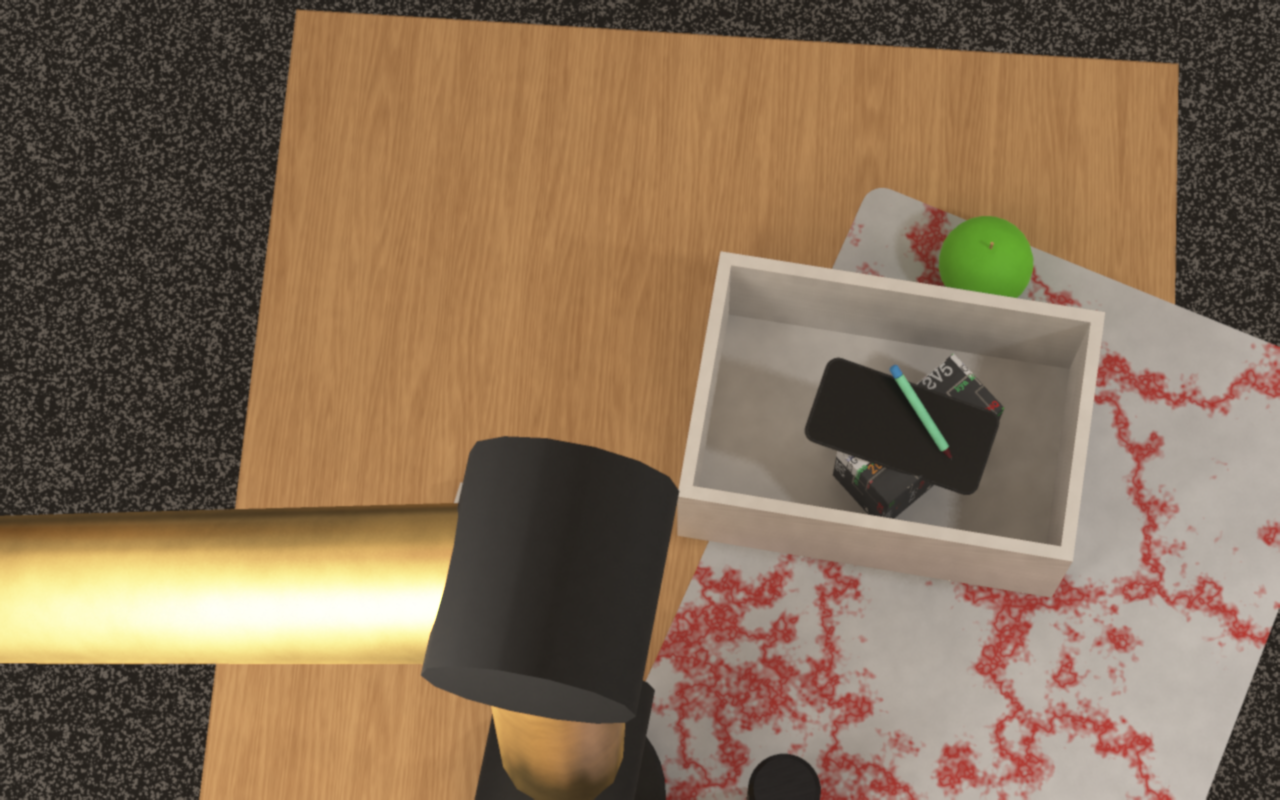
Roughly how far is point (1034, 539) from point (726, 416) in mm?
265

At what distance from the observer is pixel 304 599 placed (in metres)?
1.37

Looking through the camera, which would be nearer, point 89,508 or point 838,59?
point 838,59

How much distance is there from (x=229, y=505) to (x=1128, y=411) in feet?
3.65

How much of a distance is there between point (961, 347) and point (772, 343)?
15.3 cm

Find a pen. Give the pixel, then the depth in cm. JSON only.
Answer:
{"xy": [920, 410], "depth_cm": 204.2}

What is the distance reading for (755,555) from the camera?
212.2 cm

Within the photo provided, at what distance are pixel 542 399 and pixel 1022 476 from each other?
1.285 feet

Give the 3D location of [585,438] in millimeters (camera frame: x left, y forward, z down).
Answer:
(44, 2154, 31)

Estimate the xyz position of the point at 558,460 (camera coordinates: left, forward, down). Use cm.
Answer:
(4.0, 131.8, 3.0)

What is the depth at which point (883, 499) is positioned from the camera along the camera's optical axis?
205.3 centimetres

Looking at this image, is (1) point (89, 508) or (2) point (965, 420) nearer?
(2) point (965, 420)

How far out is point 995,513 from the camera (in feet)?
6.98

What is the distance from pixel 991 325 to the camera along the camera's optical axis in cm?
209.5

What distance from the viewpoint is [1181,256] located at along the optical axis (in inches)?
115.97

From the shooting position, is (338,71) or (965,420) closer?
(965,420)

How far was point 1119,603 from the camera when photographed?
6.910ft

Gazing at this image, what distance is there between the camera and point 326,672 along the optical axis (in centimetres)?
210.0
